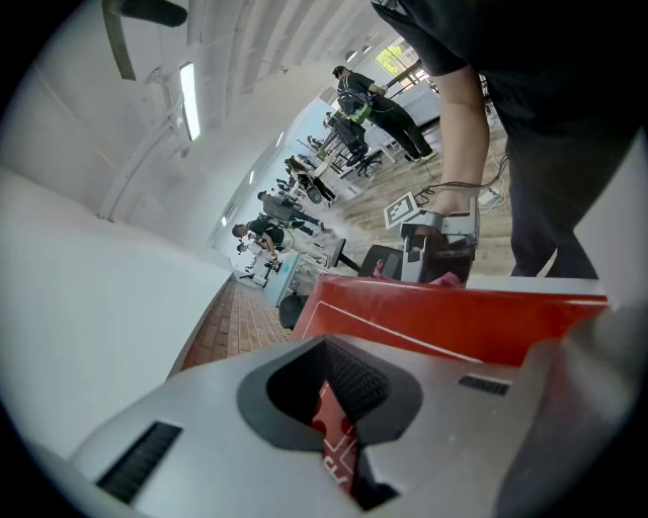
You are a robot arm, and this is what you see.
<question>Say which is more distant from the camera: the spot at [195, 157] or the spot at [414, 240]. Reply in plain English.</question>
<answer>That's the spot at [195, 157].</answer>
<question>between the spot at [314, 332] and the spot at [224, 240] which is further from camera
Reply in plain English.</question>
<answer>The spot at [224, 240] is the farther one.</answer>
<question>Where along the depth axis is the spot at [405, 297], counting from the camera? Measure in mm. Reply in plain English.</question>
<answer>89 millimetres.</answer>
